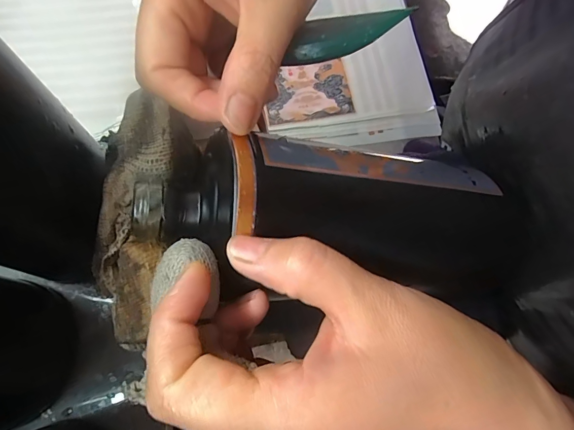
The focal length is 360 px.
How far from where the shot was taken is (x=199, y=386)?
0.338 feet

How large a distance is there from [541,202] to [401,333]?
12.2 centimetres

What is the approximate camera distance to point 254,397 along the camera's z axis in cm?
10.4

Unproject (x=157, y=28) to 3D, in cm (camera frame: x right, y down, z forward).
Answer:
(-4.9, -7.1, 13.8)

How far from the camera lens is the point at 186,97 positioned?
14.8cm

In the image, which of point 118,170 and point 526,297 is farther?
point 526,297

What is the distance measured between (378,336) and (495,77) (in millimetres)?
190

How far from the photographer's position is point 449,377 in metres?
0.117

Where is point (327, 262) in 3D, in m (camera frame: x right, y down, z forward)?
(0.014, 0.016, 0.120)

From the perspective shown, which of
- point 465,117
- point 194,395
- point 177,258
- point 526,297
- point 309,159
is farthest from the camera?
point 465,117

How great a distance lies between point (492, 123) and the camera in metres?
0.218

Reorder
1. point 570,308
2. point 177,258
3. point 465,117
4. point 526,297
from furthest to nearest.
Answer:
point 465,117 > point 526,297 > point 570,308 > point 177,258

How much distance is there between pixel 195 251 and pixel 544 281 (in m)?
0.171

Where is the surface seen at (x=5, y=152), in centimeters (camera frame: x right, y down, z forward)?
(-11.0, -2.5, 14.2)

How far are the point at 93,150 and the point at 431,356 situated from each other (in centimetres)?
17.7

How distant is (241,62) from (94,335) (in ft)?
0.577

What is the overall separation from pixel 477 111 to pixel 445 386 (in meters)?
0.184

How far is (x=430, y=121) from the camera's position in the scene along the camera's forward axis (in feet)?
1.294

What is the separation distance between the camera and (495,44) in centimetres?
24.3

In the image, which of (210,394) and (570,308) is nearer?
(210,394)

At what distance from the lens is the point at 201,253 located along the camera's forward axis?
13.7cm

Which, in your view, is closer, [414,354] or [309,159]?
[414,354]

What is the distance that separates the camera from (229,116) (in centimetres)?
14.0
